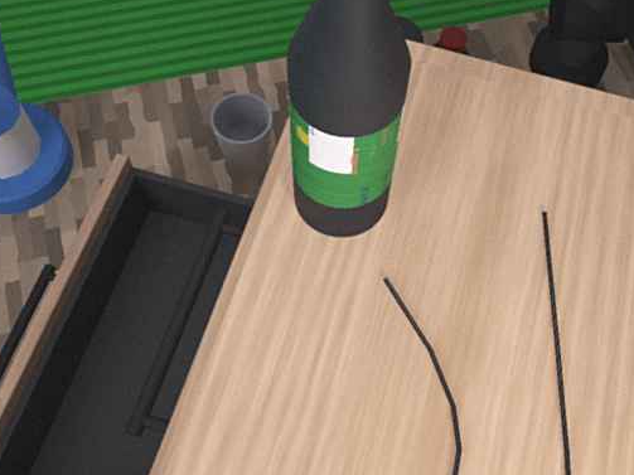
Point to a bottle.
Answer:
(347, 83)

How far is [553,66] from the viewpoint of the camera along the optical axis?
0.95m

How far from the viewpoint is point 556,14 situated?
2.955 ft

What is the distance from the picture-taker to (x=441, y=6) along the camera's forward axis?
2.15 meters

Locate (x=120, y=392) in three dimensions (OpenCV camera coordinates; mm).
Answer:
(-191, 152, 801)

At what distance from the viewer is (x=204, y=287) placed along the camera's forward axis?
0.85m

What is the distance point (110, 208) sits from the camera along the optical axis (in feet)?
2.62

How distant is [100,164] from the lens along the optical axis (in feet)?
3.06

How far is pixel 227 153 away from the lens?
2.860ft

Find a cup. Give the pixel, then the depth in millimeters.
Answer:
(243, 125), 907 millimeters

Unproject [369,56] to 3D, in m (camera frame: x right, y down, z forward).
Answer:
(0.023, -0.080, 0.347)

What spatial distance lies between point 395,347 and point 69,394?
1.481 ft

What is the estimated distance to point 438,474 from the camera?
0.43m
